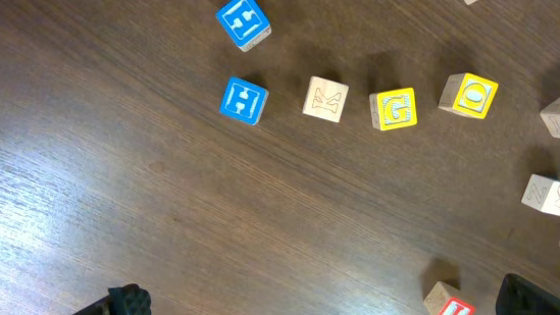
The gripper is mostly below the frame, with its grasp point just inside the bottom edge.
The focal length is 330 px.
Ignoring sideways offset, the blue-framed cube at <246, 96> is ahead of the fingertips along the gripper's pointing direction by 195 mm.
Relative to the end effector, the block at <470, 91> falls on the right.
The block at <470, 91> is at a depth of 269 mm.
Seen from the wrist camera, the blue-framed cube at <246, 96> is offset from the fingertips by 53 mm to the left.
